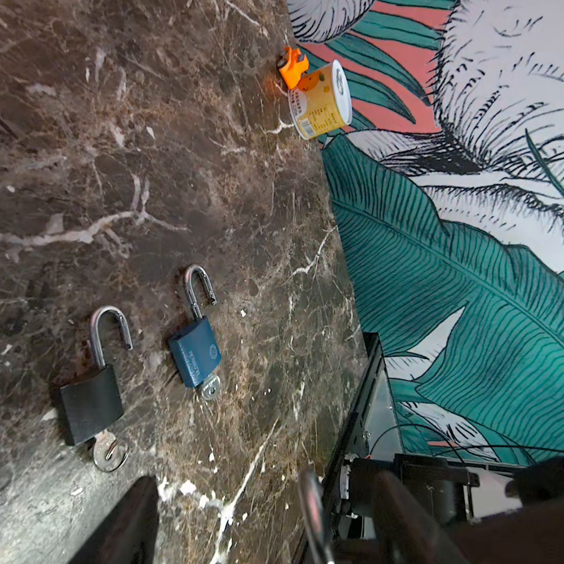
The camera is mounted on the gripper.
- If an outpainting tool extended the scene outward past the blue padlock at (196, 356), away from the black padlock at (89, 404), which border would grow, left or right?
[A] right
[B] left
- A
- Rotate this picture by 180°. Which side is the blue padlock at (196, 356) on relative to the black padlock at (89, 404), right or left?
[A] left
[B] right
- A
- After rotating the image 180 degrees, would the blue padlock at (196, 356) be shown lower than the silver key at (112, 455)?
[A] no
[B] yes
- B
